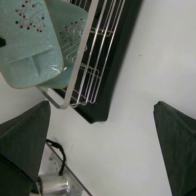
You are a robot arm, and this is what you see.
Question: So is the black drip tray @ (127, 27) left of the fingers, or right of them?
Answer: right

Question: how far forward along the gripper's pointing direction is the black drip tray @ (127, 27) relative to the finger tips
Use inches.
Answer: 11.7 inches

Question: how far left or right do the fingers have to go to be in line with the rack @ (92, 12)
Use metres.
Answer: 0.020 metres to the left

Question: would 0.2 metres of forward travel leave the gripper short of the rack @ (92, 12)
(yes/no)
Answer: yes

